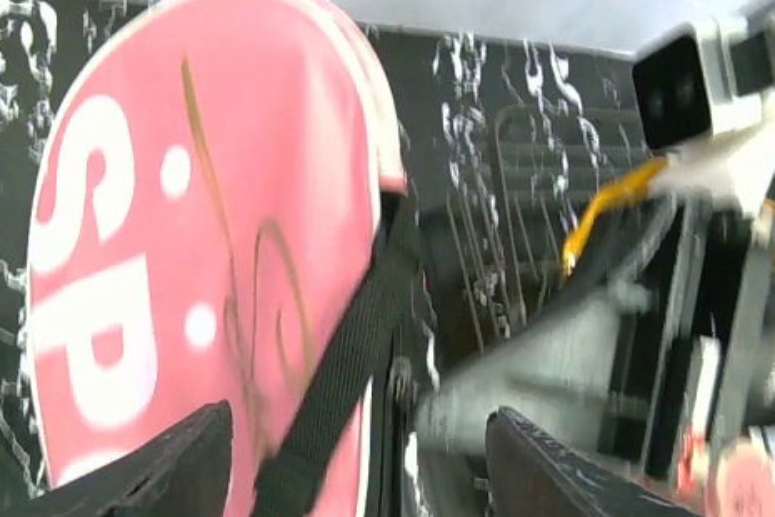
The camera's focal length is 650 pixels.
For moving the black strap @ x=290, y=477 to the pink cover @ x=242, y=227, state the direction in the image: up or down. Up
is the robot's gripper to the right of the black strap @ x=290, y=477? Yes
Horizontally speaking, would a leftward step take the gripper toward the pink cover @ x=242, y=227? Yes
